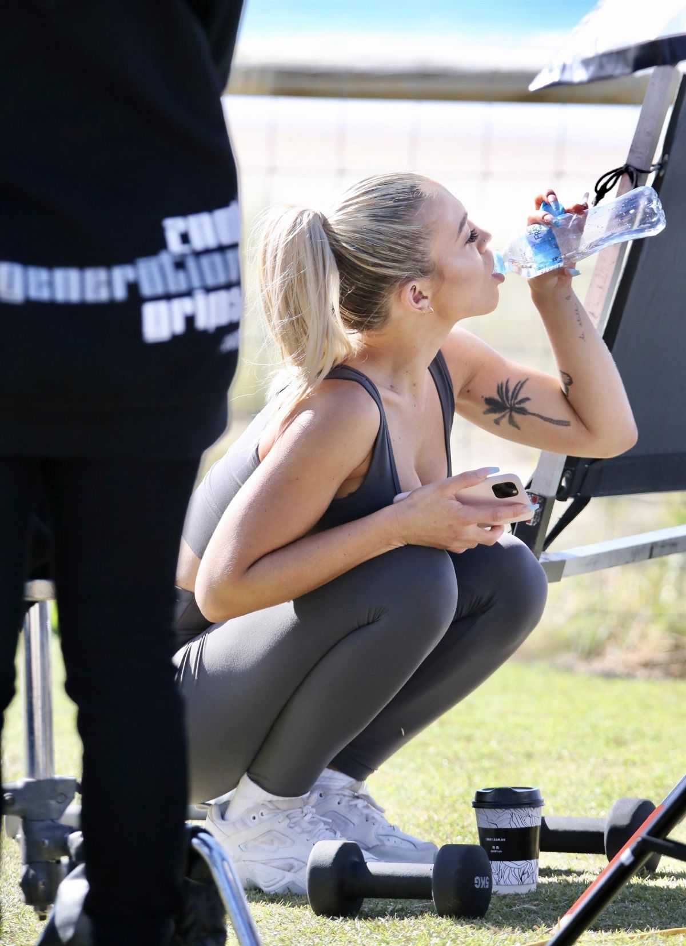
the black strap cord depth estimate = 2.31 m
depth to the smartphone = 2.14 m
far object point column 227, row 319 vs the white sneaker @ column 270, row 841 = The white sneaker @ column 270, row 841
the black coffee cup lid distance from viewpoint = 2.06 m
the black dumbbell @ column 398, row 881 depth value = 2.02 m
